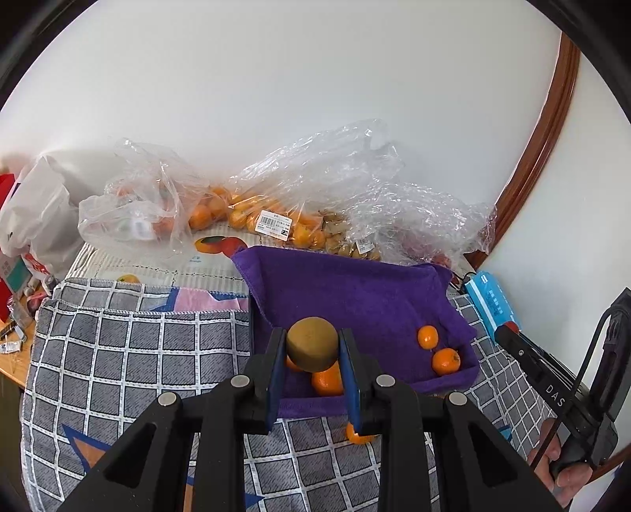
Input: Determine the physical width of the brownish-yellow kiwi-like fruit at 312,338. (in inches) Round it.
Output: 1 in
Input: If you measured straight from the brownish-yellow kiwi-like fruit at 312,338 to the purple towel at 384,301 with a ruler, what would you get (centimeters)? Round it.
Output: 28 cm
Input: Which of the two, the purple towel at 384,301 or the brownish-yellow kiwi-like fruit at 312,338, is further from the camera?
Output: The purple towel
